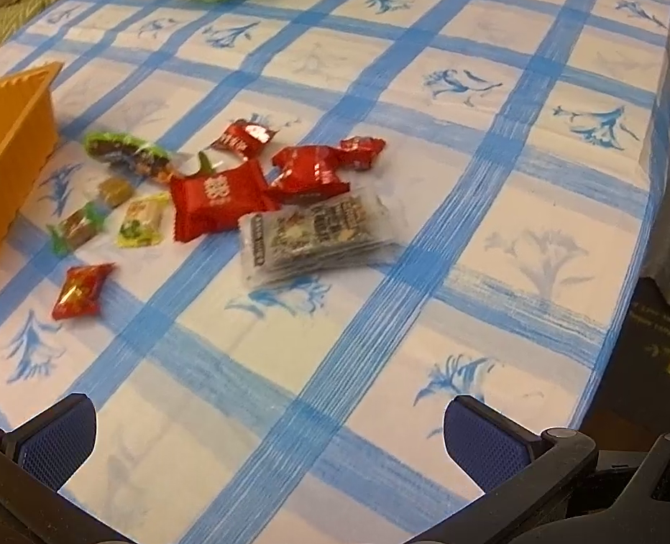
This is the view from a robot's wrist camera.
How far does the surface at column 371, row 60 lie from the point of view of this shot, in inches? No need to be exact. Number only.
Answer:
17
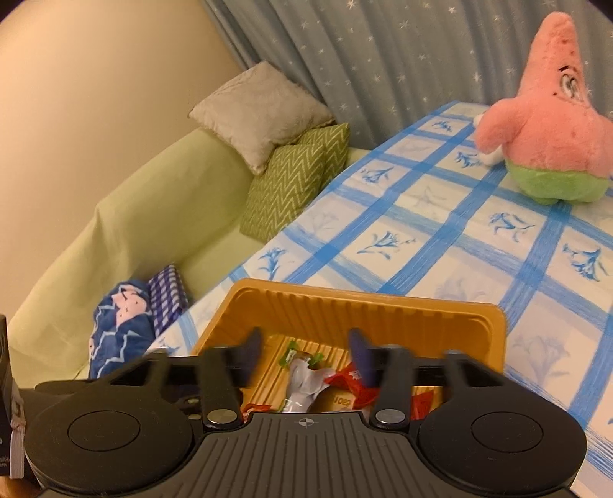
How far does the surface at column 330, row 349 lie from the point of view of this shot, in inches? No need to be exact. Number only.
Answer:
11
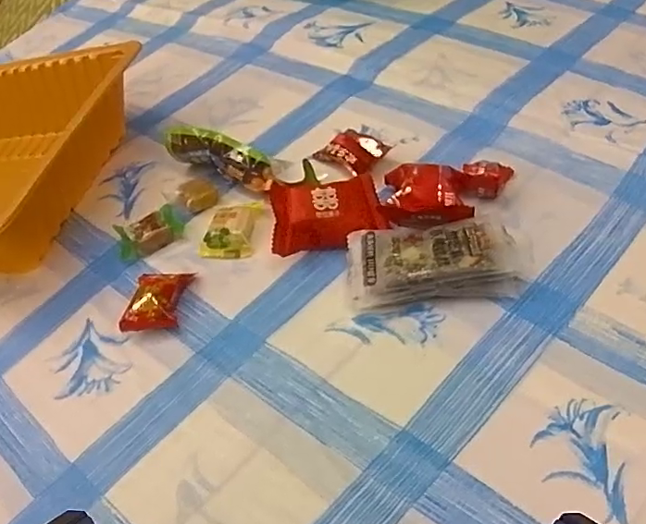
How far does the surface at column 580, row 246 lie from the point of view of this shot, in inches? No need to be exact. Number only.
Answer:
14
